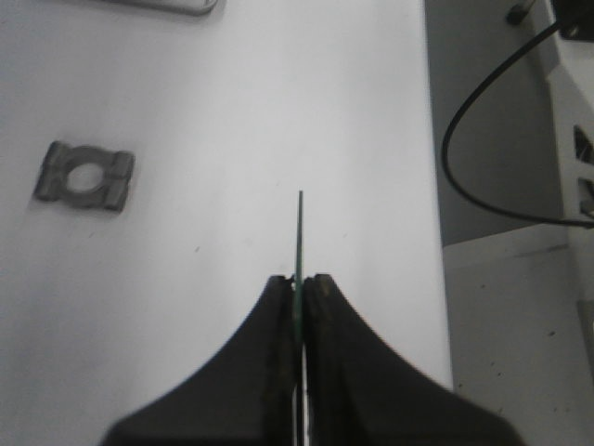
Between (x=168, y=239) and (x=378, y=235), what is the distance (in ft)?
0.449

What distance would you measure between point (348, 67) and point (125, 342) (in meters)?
0.256

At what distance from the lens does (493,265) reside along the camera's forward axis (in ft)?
2.337

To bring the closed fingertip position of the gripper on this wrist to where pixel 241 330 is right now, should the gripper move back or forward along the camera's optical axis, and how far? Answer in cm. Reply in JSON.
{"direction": "back", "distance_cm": 3.3}

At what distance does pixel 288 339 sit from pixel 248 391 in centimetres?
2.1

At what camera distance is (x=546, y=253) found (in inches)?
24.60

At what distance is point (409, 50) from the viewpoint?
385 millimetres

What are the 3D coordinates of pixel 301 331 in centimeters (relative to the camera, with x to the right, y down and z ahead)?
(0.1, 3.0, 10.9)

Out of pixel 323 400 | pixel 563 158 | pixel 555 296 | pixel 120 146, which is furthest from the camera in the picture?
pixel 555 296

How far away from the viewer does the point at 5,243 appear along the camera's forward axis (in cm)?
26.2

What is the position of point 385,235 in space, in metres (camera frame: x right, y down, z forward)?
(0.060, 0.021, 0.310)

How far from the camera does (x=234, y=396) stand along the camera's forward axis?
60mm

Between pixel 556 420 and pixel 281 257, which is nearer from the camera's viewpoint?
pixel 281 257

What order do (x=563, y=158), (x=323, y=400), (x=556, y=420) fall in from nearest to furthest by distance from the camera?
(x=323, y=400) < (x=563, y=158) < (x=556, y=420)

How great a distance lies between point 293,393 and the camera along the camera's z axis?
0.231 feet

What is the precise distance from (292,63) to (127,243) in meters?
0.186

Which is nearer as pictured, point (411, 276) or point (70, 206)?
point (70, 206)

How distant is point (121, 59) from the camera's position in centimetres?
32.9

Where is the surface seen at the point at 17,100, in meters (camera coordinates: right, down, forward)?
(-0.181, -0.067, 0.299)

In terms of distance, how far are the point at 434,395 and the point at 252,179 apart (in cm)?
25.4

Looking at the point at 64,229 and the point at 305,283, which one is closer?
the point at 305,283

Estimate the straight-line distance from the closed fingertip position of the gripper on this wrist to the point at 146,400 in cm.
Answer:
16.7

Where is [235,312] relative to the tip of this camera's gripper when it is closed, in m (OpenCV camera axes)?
(-0.037, 0.031, 0.155)

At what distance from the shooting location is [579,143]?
44.6 centimetres

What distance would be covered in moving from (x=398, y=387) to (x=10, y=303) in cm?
25.1

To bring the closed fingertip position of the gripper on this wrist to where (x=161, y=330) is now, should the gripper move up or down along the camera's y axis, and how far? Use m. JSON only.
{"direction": "down", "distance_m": 0.038}

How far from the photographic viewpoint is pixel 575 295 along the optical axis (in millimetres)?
550
